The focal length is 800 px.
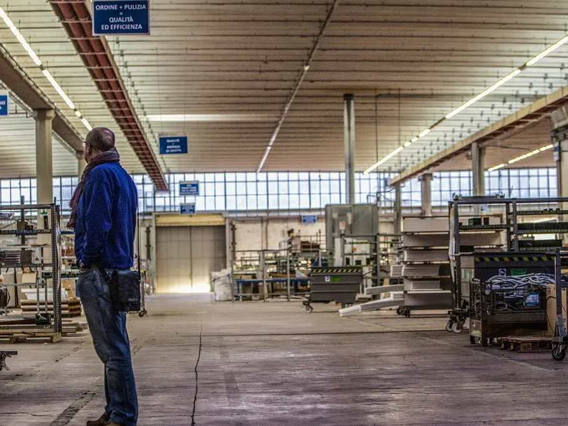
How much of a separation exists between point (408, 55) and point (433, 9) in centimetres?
392

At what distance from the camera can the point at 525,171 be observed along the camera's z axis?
1942 inches

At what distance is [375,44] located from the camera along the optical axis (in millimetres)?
22266

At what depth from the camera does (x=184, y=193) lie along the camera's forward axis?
39258 mm

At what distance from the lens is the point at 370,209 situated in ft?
92.4

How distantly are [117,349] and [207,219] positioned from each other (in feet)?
145

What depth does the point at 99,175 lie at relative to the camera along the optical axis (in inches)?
191

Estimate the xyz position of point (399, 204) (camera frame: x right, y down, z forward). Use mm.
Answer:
(6409, -454, 44454)

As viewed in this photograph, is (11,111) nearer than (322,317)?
No

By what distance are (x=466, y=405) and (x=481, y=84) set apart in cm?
2290

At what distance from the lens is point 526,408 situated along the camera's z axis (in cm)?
564

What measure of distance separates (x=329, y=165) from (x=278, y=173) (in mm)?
4144

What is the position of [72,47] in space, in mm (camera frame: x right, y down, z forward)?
(-5835, -4570, 22089)

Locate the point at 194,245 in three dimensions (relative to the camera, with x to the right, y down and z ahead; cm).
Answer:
(-558, 200, 4969)

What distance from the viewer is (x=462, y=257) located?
12.8 meters

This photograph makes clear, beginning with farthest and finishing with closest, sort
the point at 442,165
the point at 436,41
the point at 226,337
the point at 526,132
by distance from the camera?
the point at 442,165
the point at 526,132
the point at 436,41
the point at 226,337

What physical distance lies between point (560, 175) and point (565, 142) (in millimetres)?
1221

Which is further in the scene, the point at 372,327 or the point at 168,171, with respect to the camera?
the point at 168,171

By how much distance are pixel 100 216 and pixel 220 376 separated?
11.3ft

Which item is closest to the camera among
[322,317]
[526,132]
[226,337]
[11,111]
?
[226,337]

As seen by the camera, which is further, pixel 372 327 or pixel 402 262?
pixel 402 262

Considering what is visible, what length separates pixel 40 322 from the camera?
42.8 feet

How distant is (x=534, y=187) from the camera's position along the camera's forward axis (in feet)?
162
